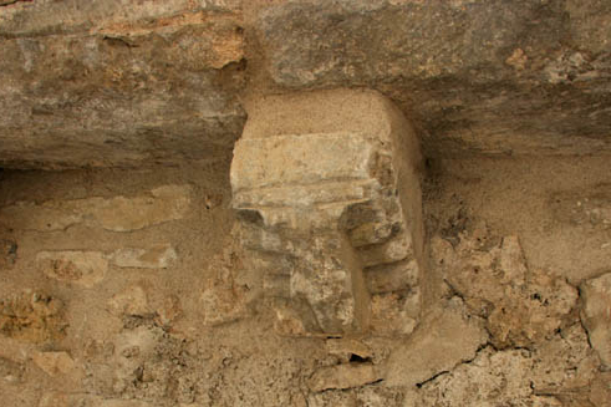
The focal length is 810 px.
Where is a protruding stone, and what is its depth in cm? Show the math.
Location: (331, 210)
Opposite edges: (306, 96), (361, 330)
Size in the image = sqrt((361 - 306)^2 + (330 - 96)^2) = 240 px
Actual size: about 25.8 cm
Depth = focal length * actual size / size in the image = 810 * 25.8 / 240 = 87.1 cm
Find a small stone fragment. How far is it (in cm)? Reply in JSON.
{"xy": [101, 212], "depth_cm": 111.2}
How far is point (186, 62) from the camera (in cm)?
85.6
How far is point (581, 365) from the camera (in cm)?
95.6
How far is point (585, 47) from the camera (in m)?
0.796
